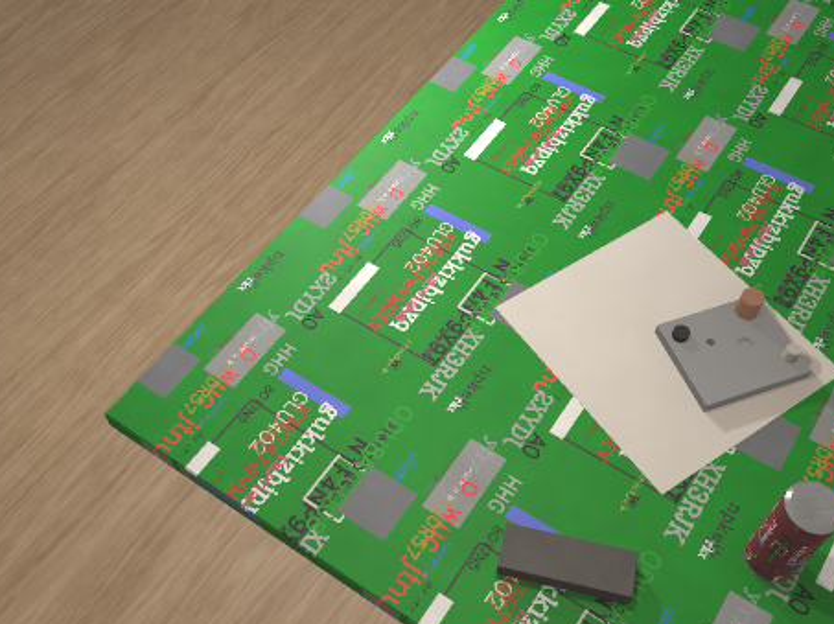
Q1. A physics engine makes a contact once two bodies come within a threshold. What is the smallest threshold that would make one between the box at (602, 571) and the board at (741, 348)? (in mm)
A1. 201

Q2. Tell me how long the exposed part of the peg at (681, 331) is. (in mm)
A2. 9

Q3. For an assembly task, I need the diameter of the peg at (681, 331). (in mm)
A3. 20

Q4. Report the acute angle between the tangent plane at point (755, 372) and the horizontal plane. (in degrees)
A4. 0

